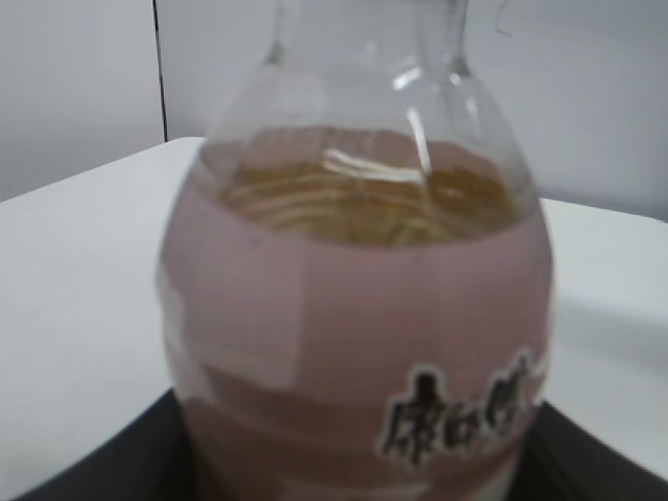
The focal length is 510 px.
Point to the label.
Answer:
(458, 412)

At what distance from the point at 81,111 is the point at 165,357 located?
1.189 ft

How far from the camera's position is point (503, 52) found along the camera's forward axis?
44.9cm

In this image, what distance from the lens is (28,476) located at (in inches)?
8.20

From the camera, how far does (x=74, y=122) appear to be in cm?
52.7

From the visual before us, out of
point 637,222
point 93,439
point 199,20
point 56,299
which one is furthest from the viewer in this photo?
point 199,20

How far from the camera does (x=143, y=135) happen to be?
60.9 centimetres

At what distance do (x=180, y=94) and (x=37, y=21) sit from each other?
16.4 centimetres

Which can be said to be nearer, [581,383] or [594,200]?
[581,383]

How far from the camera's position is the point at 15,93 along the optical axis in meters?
0.469

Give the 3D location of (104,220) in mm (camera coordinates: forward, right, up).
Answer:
(410, -185, 12)

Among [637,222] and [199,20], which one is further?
[199,20]

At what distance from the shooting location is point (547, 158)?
1.524 feet

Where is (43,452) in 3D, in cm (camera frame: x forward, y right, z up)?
(21.9, -12.5, -9.2)

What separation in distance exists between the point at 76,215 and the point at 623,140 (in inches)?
17.78

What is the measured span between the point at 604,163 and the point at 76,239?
431 mm

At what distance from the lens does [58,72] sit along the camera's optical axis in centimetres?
49.7

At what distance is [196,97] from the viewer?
59.0cm
